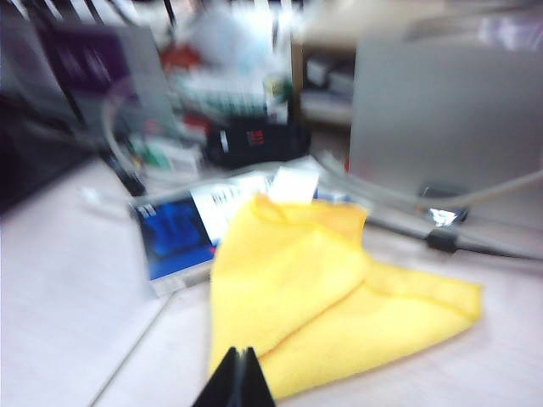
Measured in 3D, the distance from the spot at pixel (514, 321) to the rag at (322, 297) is 140 millimetres.
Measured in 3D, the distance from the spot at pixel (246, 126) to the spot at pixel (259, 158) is 46 millimetres.
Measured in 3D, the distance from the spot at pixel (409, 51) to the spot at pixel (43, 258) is 360 millimetres.
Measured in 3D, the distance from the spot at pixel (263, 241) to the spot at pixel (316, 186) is 89 millimetres.
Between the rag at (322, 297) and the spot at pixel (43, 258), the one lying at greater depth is the spot at pixel (43, 258).
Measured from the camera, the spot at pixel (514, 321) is 276 millimetres away.
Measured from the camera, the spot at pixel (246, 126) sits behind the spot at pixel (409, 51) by 124 millimetres.
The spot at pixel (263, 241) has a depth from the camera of 292 millimetres.
